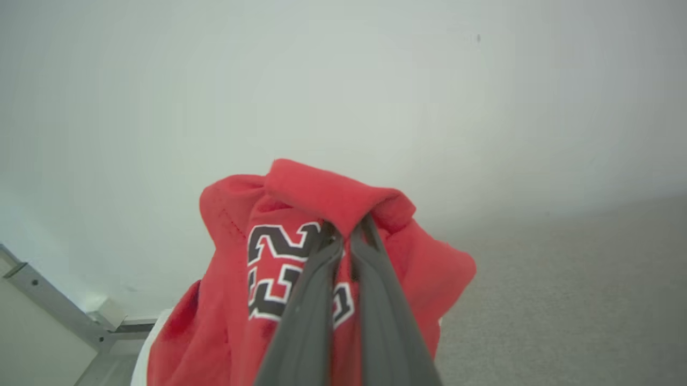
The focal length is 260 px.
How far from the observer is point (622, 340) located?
23.6cm

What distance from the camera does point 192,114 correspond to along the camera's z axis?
0.452 meters

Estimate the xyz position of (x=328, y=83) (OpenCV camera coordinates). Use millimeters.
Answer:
(-26, -200, 426)

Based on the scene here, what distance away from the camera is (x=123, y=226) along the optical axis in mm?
557

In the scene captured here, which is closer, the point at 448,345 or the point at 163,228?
the point at 448,345

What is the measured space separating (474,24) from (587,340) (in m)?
0.432

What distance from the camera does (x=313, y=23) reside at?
0.388 metres

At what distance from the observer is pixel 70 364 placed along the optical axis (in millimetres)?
641

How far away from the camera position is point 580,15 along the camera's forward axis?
36.7cm

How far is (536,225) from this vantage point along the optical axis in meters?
0.533

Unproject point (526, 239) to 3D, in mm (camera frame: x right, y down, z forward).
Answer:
(386, 72, 543)

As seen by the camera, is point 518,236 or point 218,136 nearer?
point 218,136

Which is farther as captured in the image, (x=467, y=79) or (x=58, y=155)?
(x=58, y=155)

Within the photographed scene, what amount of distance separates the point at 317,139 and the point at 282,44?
158mm

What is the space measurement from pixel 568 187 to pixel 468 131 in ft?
0.798

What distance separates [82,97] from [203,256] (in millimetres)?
374

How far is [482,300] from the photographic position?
30.8cm
